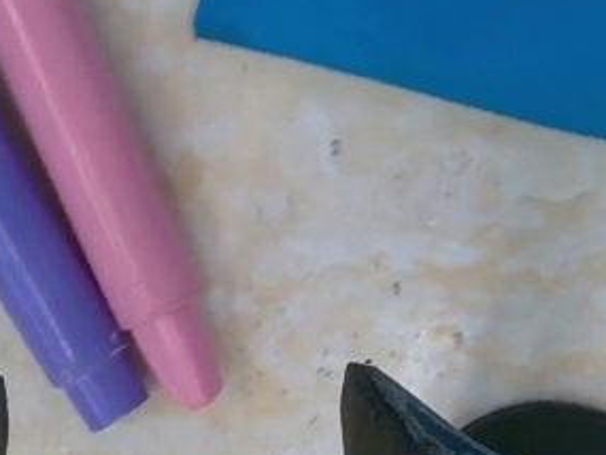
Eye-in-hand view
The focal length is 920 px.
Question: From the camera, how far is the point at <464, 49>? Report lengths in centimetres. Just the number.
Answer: 33.1

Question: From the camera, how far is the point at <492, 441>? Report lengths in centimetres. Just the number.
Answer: 33.5

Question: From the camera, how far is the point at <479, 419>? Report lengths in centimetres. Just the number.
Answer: 34.2

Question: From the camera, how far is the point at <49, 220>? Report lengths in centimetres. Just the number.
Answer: 31.2

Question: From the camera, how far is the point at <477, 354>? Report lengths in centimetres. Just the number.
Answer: 34.6

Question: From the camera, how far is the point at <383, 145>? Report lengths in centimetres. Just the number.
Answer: 34.6

